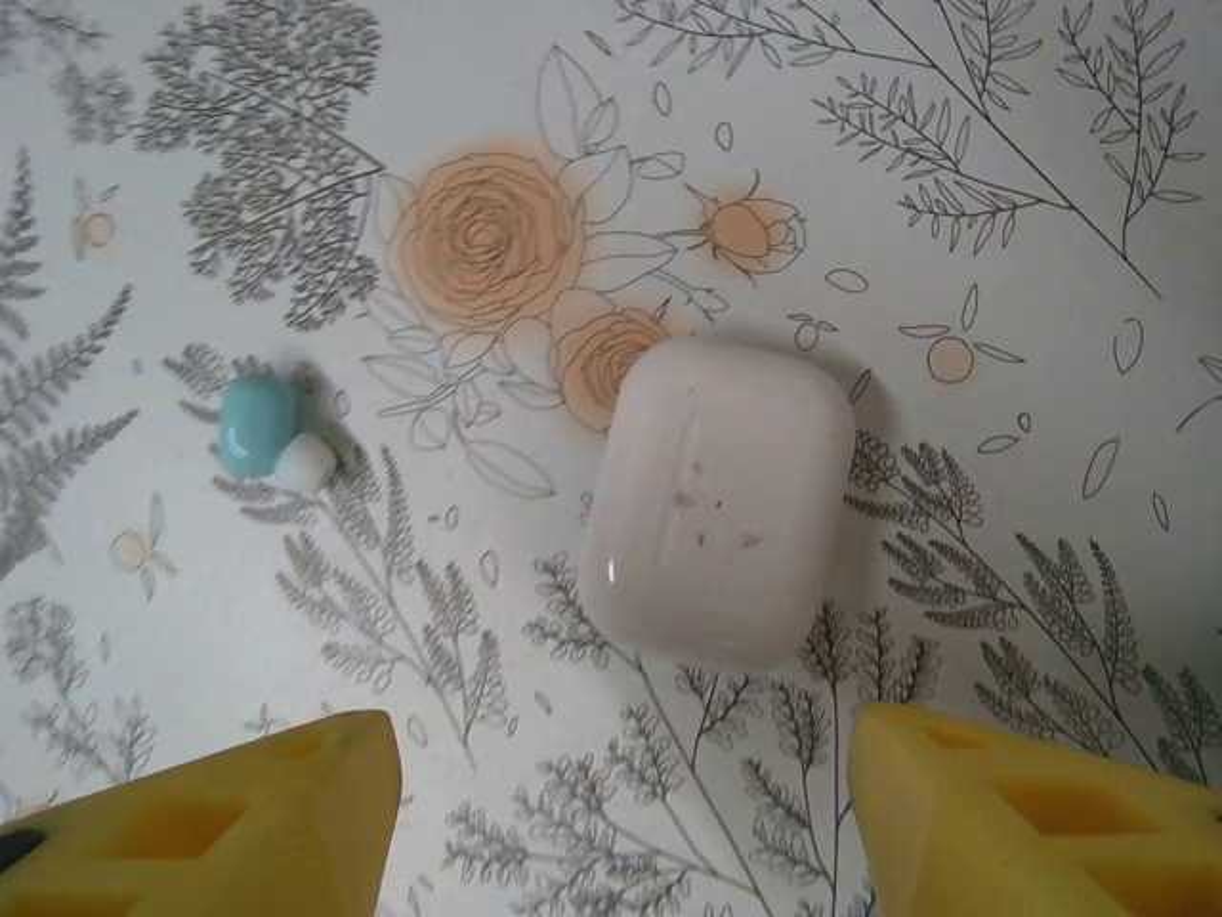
**If a camera held a short fixed distance away must tile images to capture a whole object, which of the pale pinkish-white charging case @ (x=711, y=533) or the pale teal earbud @ (x=264, y=444) would need fewer tiles?**
The pale teal earbud.

**If a printed copy of the photo were rotated by 180 degrees once, where would the pale teal earbud @ (x=264, y=444) be, right or left?**
Right.

**At the same range, which of the pale pinkish-white charging case @ (x=711, y=533) or the pale teal earbud @ (x=264, y=444) would return more points to a depth camera?**
The pale pinkish-white charging case.

